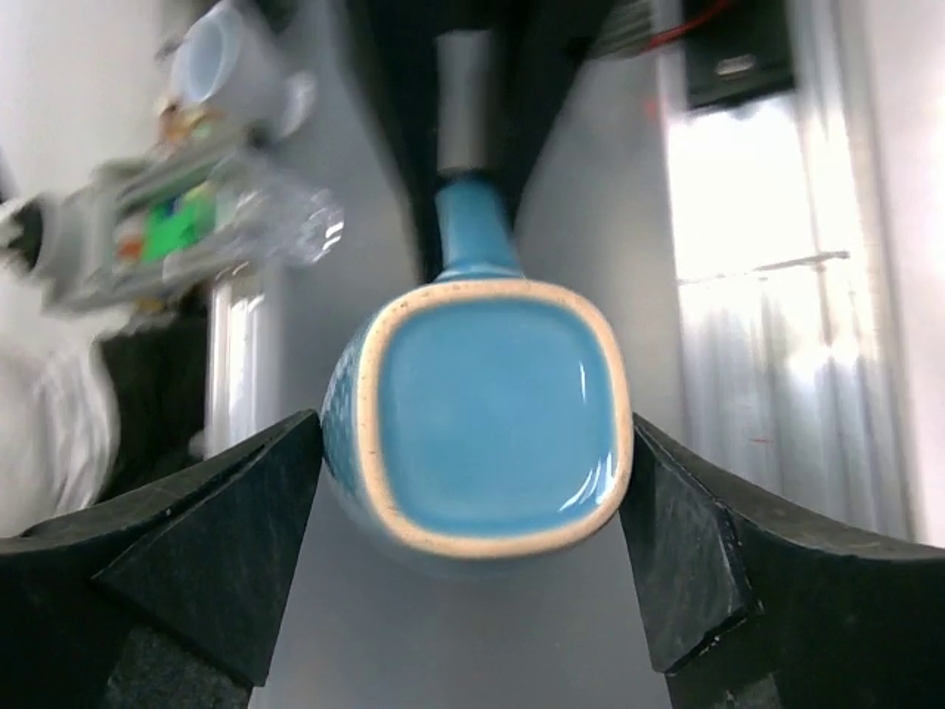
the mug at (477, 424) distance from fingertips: 0.05 meters
